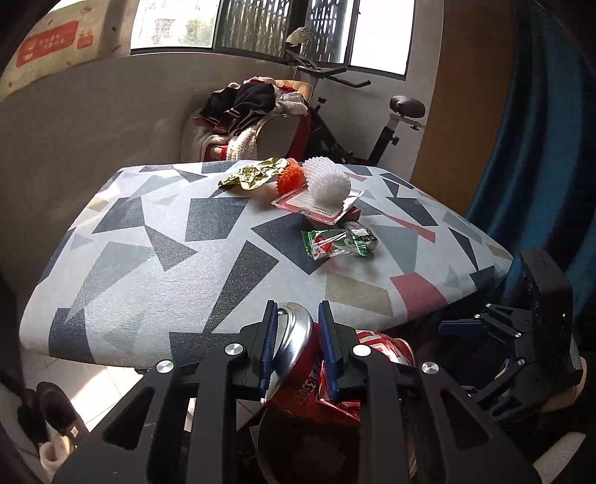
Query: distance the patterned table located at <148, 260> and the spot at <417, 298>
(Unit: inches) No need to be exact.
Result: I'd say 14 in.
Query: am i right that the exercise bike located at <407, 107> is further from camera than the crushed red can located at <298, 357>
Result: yes
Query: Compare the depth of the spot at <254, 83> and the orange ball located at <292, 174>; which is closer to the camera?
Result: It's the orange ball located at <292, 174>.
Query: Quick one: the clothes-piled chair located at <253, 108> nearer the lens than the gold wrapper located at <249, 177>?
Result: no
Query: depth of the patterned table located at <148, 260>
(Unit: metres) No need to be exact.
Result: Its depth is about 0.26 m.
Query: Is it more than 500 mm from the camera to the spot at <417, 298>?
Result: no
